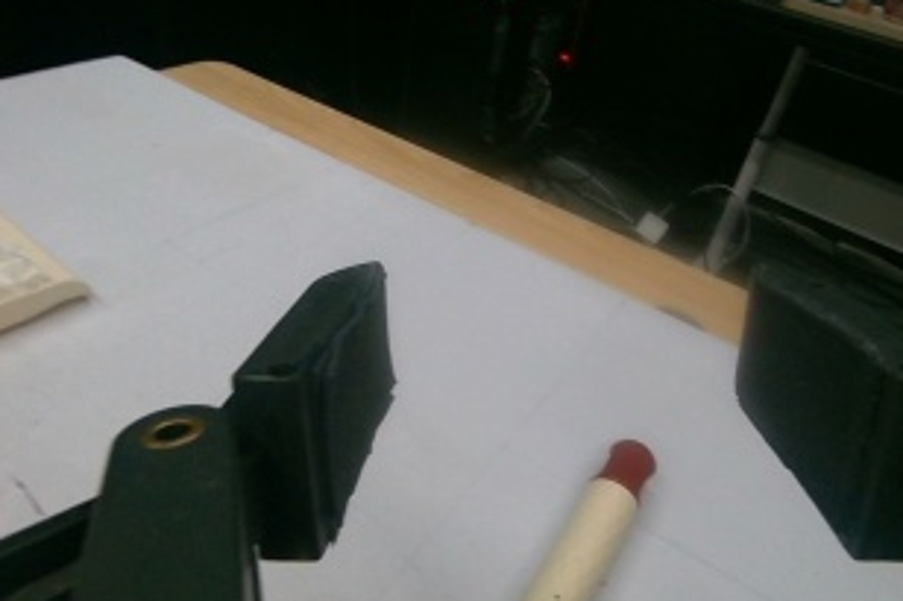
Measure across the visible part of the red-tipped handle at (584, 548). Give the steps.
True size ~ 2.1 cm
Edges: (562, 536), (611, 562)
Apparent size = sqrt((611 - 562)**2 + (562 - 536)**2) = 55 px
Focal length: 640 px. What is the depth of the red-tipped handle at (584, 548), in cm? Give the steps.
Depth = focal length * true size / apparent size = 640 * 2.1 / 55 = 24.4 cm
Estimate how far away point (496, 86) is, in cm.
179.9
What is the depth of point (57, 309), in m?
0.320
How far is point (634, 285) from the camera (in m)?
0.451
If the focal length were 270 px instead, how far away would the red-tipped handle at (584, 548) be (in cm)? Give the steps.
Depth = focal length * true size / apparent size = 270 * 2.1 / 55 = 10.3 cm
